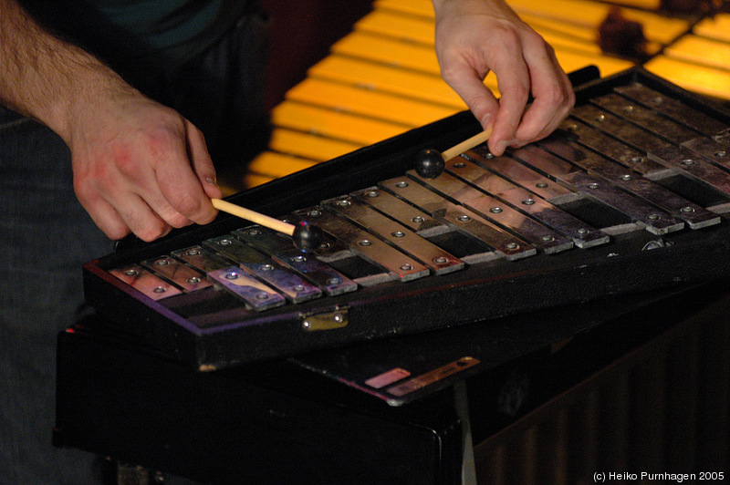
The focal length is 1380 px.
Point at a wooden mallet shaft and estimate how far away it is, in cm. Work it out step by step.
Pixel: (296, 232)
Edges: (211, 201), (321, 242)
Size in pixels = √((321 - 211)² + (242 - 201)²) = 117 px
Actual size ≈ 8.8 cm
Distance from the camera = focal length × actual size / size in pixels = 1380 × 8.8 / 117 = 103.8 cm
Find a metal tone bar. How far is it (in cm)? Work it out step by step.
Pixel: (632, 182)
Edges: (543, 140), (718, 222)
Size in pixels = √((718 - 543)² + (222 - 140)²) = 193 px
Actual size ≈ 16.3 cm
Distance from the camera = focal length × actual size / size in pixels = 1380 × 16.3 / 193 = 116.5 cm
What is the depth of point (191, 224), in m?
1.080
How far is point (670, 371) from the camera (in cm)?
124.0
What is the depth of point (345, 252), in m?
1.055
